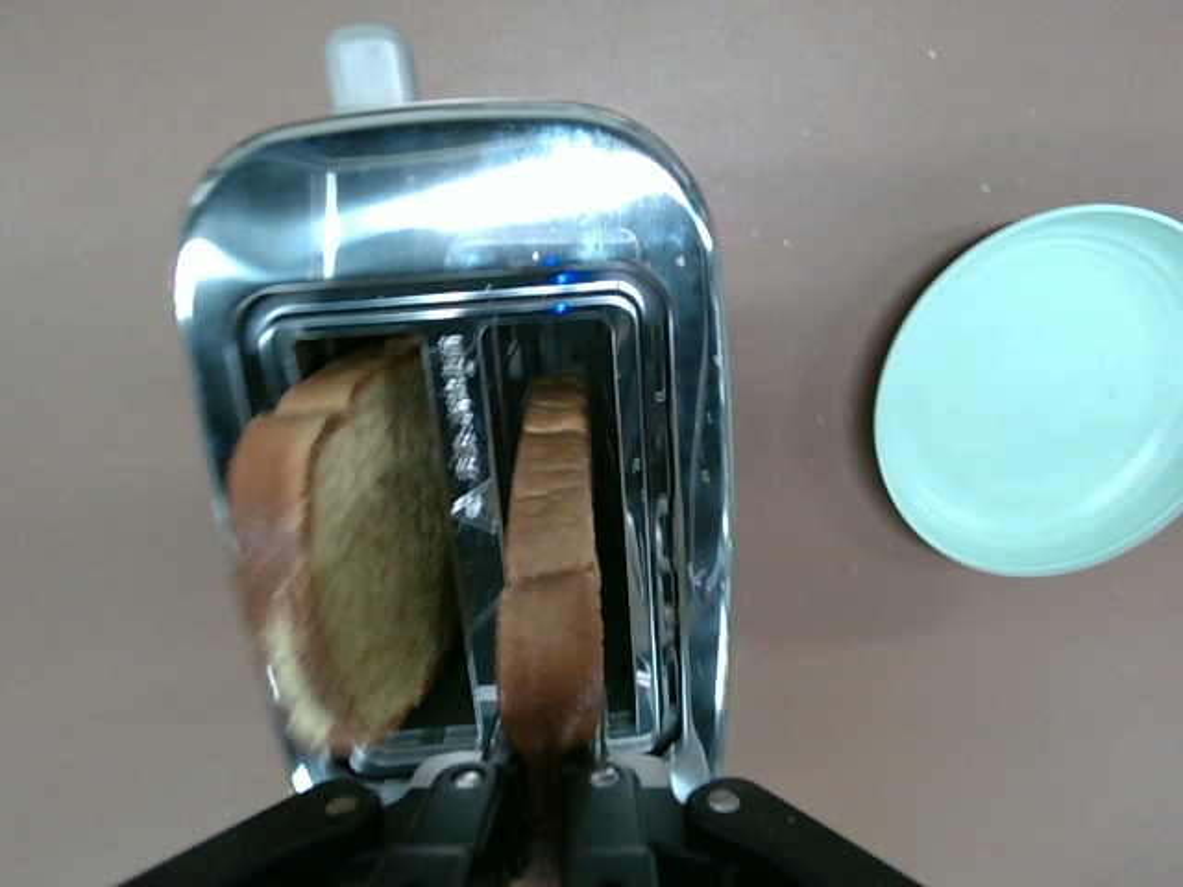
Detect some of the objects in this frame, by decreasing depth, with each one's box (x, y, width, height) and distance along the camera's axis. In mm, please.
mint green plate: [874, 205, 309, 372], 392 mm
silver metal toaster: [174, 102, 558, 694], 183 mm

